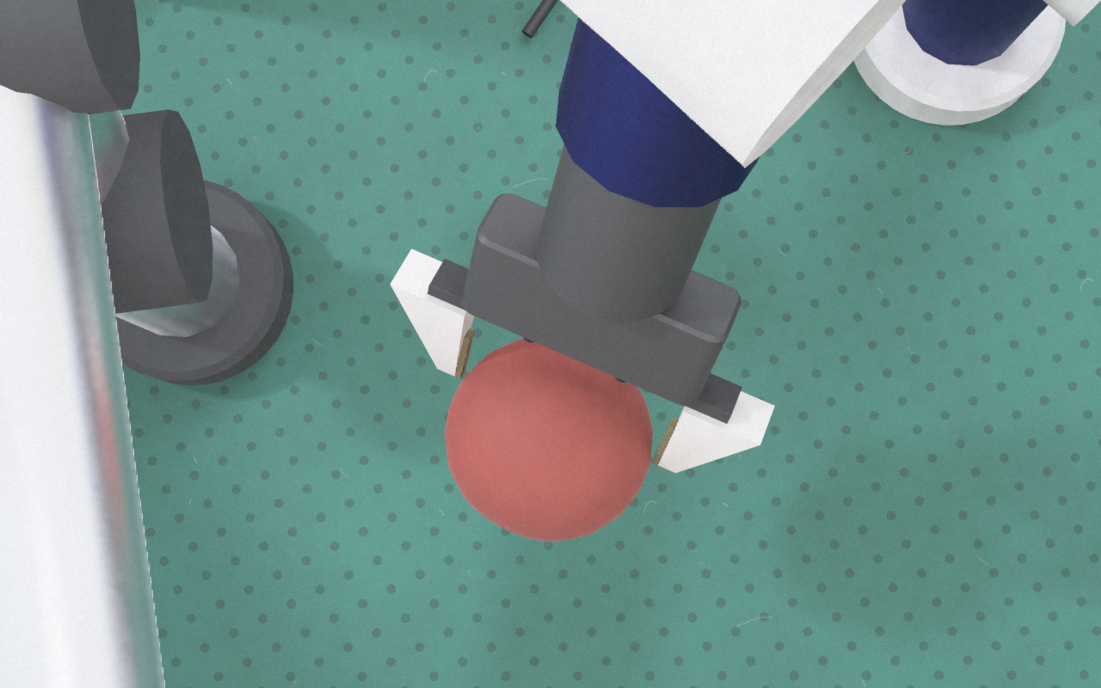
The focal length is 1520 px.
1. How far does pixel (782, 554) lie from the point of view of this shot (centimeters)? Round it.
75 centimeters.
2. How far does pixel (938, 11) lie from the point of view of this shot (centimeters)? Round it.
69 centimeters.
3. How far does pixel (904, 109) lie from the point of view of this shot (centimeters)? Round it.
76 centimeters.
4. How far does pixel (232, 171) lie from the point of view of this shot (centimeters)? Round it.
77 centimeters.
